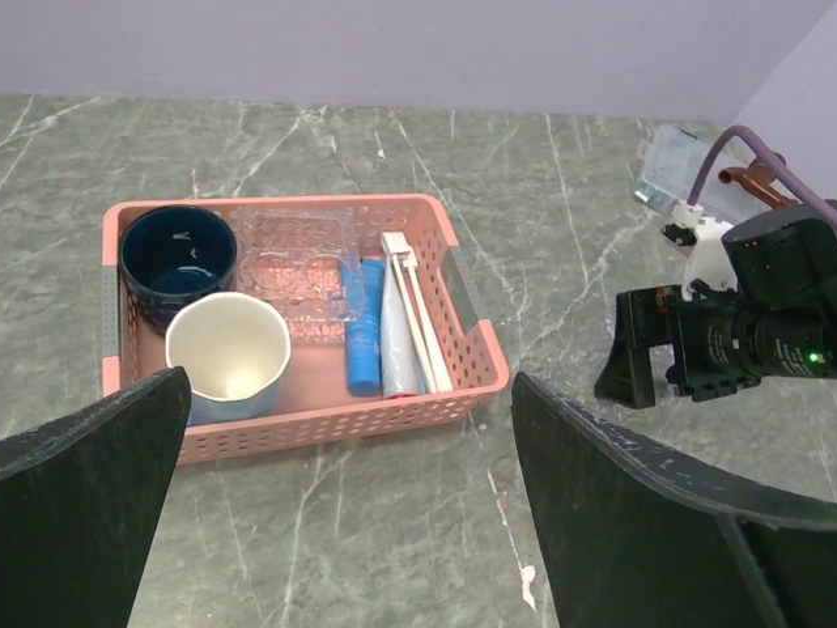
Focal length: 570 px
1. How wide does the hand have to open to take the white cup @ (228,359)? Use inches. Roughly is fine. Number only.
3
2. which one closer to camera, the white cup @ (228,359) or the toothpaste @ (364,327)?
white cup
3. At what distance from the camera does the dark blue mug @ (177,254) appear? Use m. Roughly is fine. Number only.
0.48
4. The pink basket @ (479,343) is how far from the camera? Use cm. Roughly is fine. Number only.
47
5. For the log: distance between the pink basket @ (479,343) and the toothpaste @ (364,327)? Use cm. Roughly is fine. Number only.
10
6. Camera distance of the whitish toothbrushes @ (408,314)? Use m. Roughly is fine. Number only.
0.53
